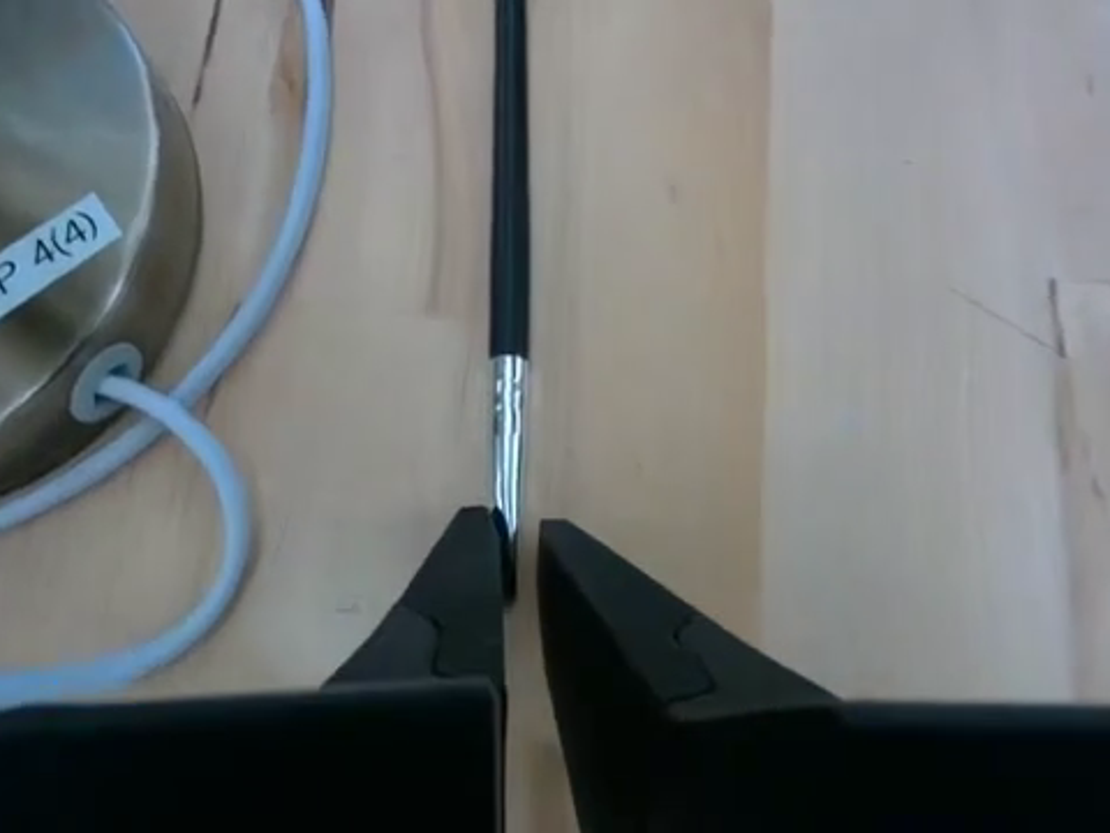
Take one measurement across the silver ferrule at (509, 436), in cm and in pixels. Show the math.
Actual span ~ 2.3 cm
Opposite edges: (509, 357), (509, 542)
Span in the image = 542 - 357 = 185 px
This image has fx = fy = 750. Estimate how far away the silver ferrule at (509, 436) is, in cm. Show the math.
Depth = focal length * actual span / span in the image = 750 * 2.3 / 185 = 9.3 cm
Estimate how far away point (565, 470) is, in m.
0.09
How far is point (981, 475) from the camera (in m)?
0.09
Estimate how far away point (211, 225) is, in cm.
10.0
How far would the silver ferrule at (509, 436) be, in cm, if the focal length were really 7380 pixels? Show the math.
Depth = focal length * actual span / span in the image = 7380 * 2.3 / 185 = 91.8 cm
